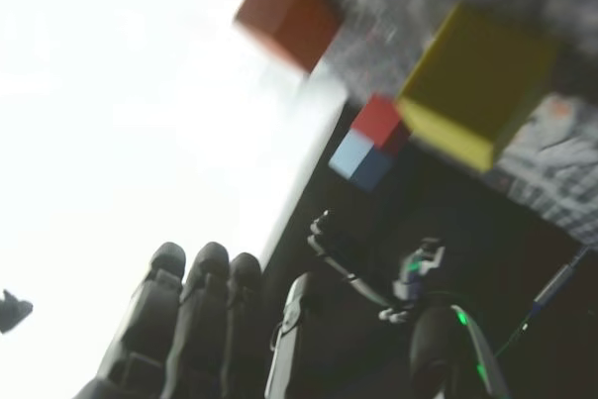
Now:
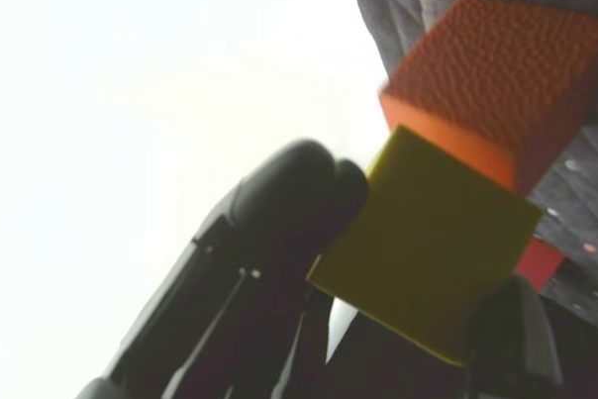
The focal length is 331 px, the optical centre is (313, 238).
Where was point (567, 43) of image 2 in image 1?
out of view
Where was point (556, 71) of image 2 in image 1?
out of view
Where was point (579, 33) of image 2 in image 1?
out of view
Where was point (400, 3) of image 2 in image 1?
out of view
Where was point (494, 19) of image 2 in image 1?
out of view
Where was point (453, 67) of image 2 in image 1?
out of view
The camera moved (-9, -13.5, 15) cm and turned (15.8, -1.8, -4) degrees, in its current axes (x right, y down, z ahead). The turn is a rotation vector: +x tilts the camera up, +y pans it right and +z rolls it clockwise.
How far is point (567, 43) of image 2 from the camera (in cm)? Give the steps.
Match in image 1: out of view, so can't triangulate
Depth by eye ≈ 9.0 cm
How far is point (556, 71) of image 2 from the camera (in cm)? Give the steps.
Match in image 1: out of view, so can't triangulate
Depth by eye ≈ 8.9 cm
